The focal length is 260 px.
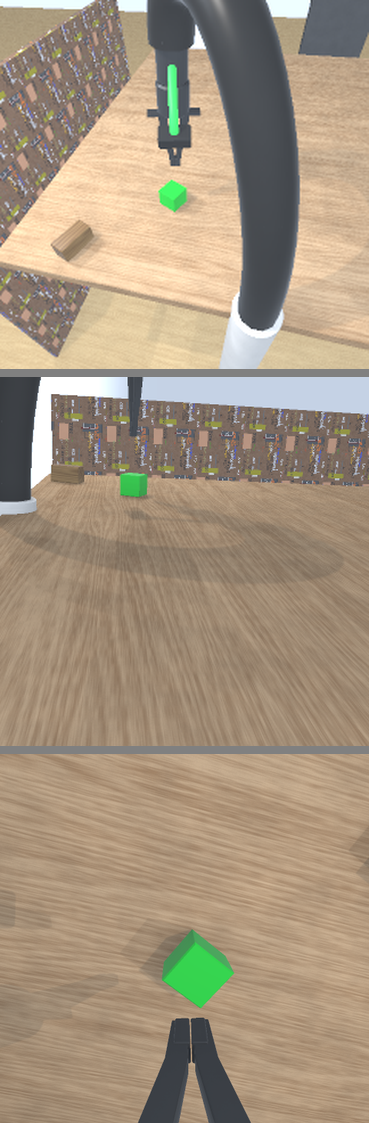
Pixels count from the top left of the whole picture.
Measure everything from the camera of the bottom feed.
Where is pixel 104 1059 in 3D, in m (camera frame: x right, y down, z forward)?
(-0.100, 0.150, 0.317)

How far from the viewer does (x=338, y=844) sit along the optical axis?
25.2 centimetres

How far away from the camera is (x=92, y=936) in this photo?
271 millimetres

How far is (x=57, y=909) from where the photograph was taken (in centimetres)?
26.2

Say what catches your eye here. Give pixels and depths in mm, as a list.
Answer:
- cube (196, 969): 234 mm

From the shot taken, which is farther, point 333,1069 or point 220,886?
point 333,1069

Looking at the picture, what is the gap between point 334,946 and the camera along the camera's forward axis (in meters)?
0.282

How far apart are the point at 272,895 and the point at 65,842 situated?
0.209 metres

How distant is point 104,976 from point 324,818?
0.272m

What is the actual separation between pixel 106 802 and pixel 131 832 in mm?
34

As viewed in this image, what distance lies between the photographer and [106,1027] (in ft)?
0.996

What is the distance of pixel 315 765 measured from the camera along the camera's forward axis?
0.232m

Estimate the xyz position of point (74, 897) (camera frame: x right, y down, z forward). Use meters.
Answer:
(-0.111, -0.041, 0.259)

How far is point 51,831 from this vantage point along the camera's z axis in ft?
0.789

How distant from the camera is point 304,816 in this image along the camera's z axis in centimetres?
24.4

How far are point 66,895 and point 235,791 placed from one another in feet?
0.621
